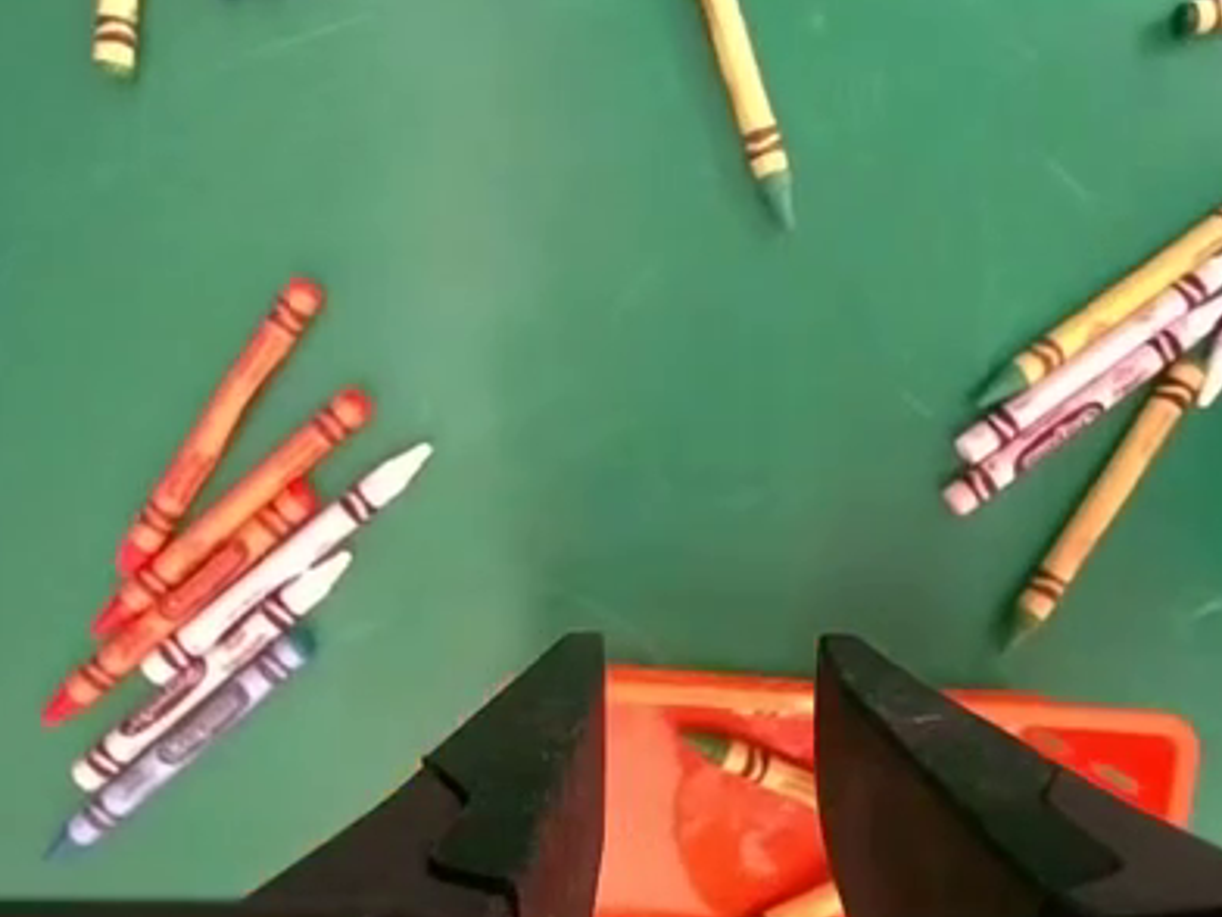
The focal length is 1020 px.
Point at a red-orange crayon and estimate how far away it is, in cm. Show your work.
Location: (297, 307)
Endpoints: (123, 572), (311, 281)
Apparent span = √((311 − 123)² + (572 − 281)²) = 346 px
True span ≈ 8.9 cm
Distance from the camera = focal length × true span ÷ apparent span = 1020 × 8.9 ÷ 346 = 26.2 cm
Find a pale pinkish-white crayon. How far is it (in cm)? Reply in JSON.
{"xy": [967, 494], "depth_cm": 26.6}
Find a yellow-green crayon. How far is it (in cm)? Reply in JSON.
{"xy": [740, 756], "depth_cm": 26.7}
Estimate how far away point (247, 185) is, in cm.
25.2
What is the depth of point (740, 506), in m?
0.269
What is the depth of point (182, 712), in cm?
26.3
